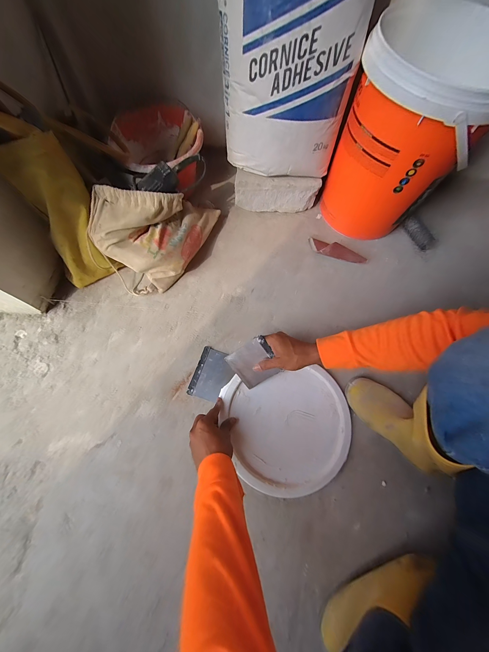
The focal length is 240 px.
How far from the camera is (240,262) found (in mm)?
702

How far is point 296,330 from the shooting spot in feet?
2.095

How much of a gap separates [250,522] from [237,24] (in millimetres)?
929

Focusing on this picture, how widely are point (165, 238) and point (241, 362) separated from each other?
0.356 metres

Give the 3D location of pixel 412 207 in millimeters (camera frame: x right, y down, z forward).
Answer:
(449, -316, 632)

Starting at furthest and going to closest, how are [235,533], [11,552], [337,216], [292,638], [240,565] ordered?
[337,216]
[11,552]
[292,638]
[235,533]
[240,565]

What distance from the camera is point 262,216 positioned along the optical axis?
74.9 centimetres

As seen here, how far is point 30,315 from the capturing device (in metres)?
0.610

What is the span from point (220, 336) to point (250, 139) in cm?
47.6

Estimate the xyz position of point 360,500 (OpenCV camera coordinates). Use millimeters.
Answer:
(246, 372, 504)

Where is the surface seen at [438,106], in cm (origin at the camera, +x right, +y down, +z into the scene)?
(32.4, -36.6, 39.6)

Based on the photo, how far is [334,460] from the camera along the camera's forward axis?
1.725 feet

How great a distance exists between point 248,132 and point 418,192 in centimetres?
42.6

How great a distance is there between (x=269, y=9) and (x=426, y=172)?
419mm

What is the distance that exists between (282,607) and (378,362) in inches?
18.92

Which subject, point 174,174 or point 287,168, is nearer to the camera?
point 174,174

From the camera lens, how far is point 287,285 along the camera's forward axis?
0.679m

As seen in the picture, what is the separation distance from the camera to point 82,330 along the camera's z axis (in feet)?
1.996

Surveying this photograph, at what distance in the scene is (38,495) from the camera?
496mm

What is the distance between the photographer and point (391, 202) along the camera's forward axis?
590mm

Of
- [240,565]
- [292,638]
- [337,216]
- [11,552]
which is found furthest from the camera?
[337,216]

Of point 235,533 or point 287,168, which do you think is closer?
point 235,533

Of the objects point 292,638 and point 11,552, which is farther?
point 11,552
